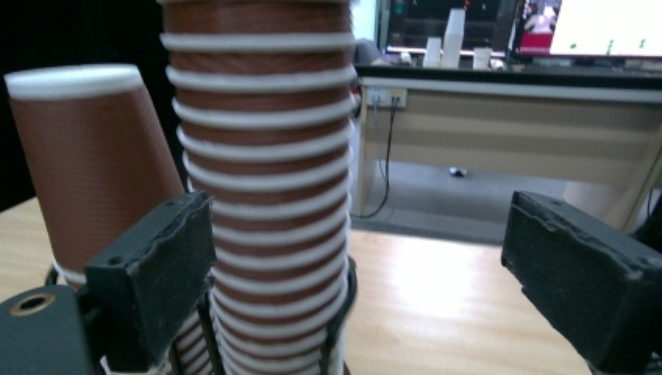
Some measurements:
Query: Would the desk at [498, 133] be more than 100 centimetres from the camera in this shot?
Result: Yes
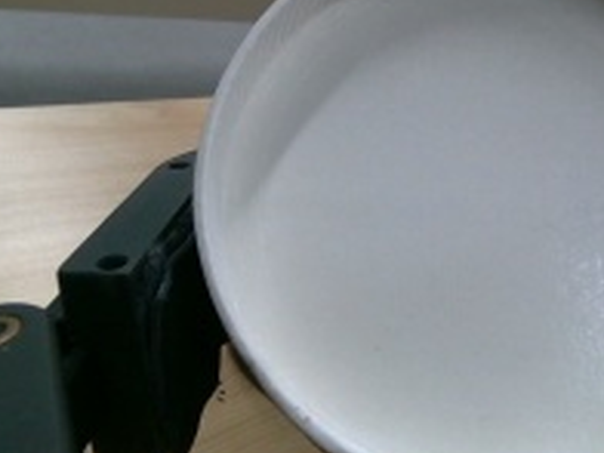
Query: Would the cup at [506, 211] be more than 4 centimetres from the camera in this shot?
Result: Yes
